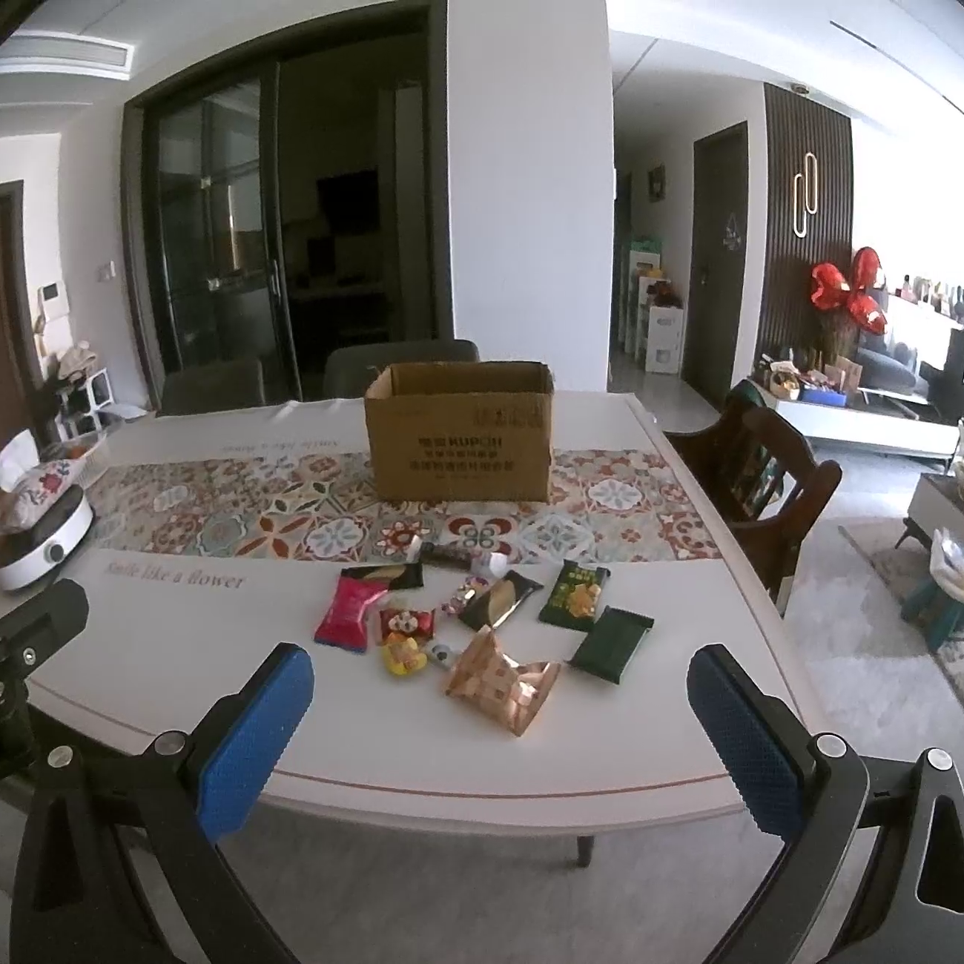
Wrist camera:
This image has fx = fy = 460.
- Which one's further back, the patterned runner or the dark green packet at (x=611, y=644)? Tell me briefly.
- The patterned runner.
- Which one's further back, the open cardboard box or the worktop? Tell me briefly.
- The open cardboard box.
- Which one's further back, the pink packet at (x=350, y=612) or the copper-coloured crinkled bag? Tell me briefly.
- The pink packet.
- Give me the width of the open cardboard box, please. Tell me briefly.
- Around 22.6 cm across.
